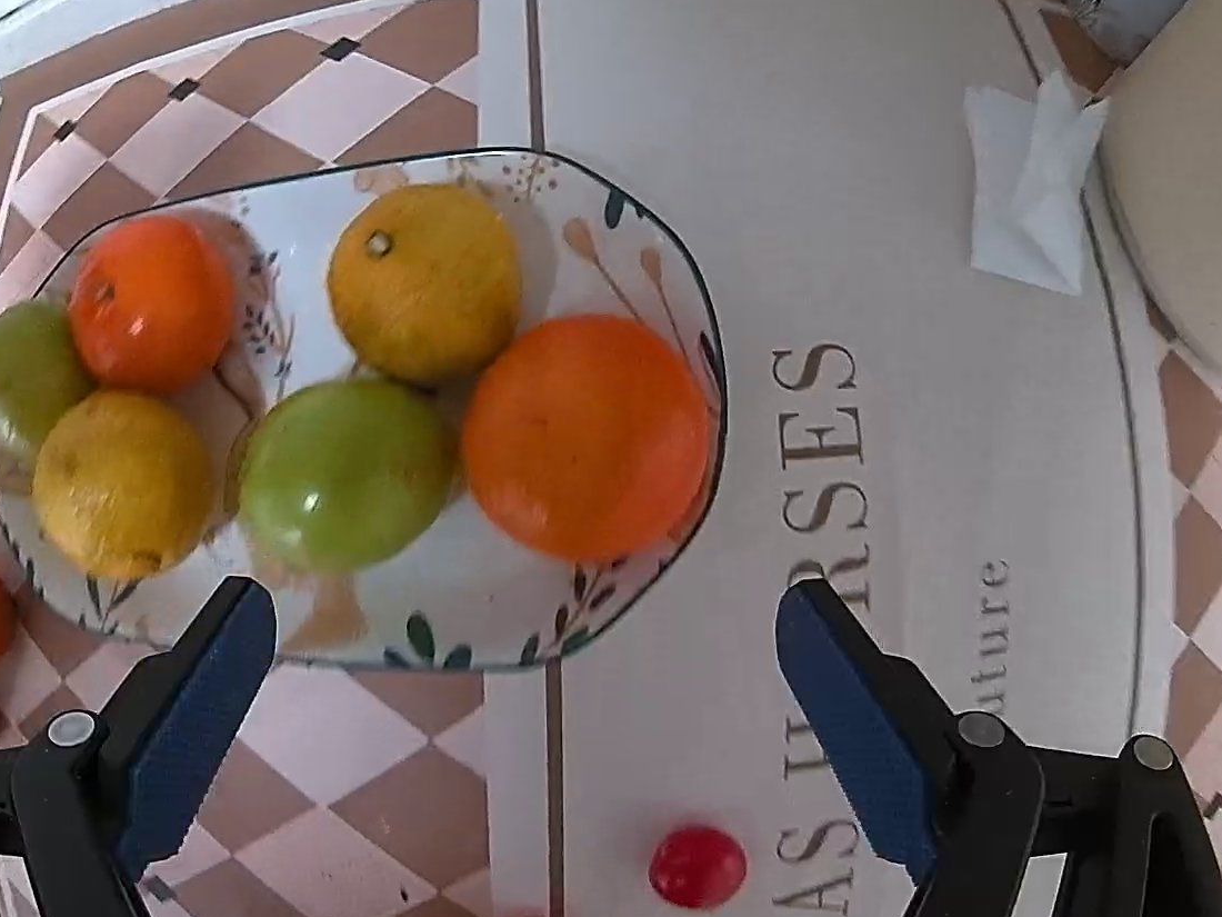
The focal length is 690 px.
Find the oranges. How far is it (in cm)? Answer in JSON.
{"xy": [587, 435], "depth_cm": 15.9}
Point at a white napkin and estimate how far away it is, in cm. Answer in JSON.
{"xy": [1034, 188], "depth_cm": 19.0}
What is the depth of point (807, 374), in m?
0.21
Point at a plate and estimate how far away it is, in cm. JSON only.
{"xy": [645, 243], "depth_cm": 20.2}
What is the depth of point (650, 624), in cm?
20.6
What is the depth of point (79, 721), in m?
0.07
